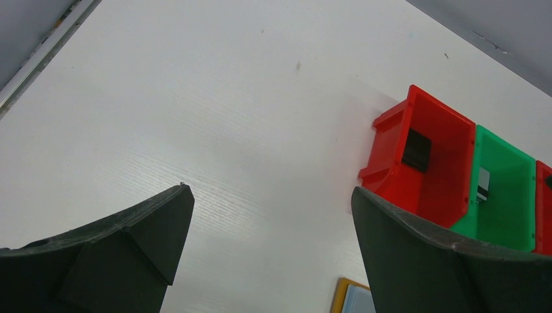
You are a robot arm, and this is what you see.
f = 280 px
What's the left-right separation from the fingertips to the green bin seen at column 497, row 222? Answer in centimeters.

Right 33.6 centimeters

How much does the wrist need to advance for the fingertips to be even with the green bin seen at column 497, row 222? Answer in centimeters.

~11.8 centimeters

